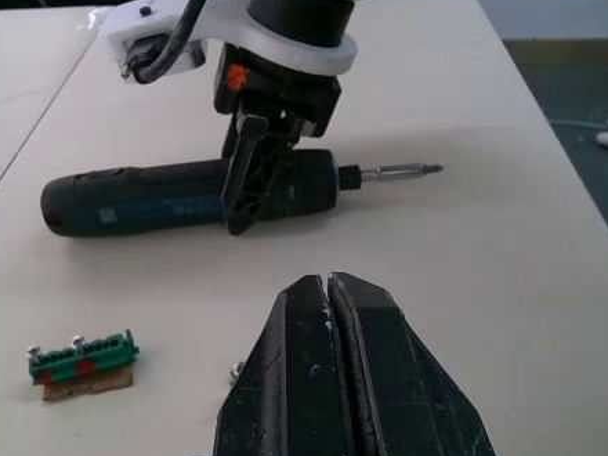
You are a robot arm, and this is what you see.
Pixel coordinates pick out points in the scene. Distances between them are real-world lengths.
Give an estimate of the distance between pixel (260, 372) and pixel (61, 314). Best guess: 25.2 cm.
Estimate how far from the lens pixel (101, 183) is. Looks like 32.0 cm.
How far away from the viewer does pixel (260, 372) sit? 7.0 cm.
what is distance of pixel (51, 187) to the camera 31.7 cm or so.
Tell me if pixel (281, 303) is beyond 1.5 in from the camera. yes
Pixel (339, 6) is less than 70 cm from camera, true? yes
